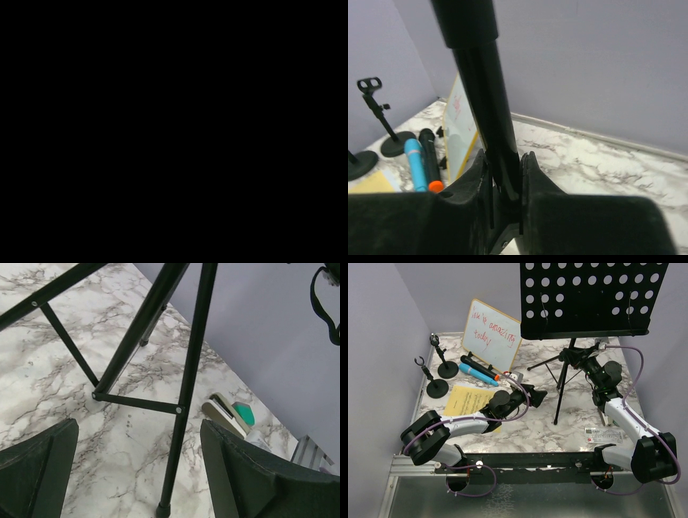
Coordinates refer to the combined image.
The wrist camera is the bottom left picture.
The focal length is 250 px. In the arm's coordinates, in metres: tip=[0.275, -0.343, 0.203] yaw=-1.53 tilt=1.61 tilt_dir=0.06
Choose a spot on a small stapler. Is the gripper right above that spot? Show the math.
Small stapler: at (227, 412)
Spot straight below the gripper: (61, 512)
Error right in the picture ≈ 0.268 m
Error up in the picture ≈ 0.217 m
Picture right, in the arm's axes = (cos(yaw), sin(yaw)) = (cos(-1.53), sin(-1.53)) = (0.041, -0.999)
Picture up, in the arm's axes = (-sin(yaw), cos(yaw)) = (0.999, 0.041)
Move = error right × picture right + error up × picture up = 0.268 × (0.041, -0.999) + 0.217 × (0.999, 0.041) = (0.228, -0.259) m
Target = tip + move = (0.275, -0.343) + (0.228, -0.259) = (0.503, -0.602) m
Distance to move = √(0.228² + (-0.259)²) = 0.345 m
Lined up (within 0.02 m)? 0.345 ≥ 0.02, so no
